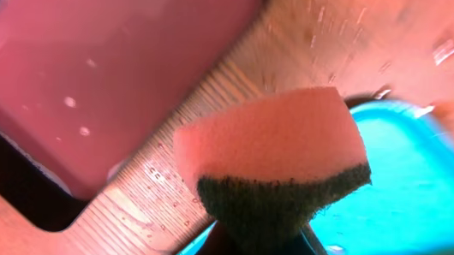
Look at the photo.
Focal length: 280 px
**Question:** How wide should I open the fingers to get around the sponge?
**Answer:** 46 millimeters

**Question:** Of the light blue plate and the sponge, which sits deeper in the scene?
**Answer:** the light blue plate

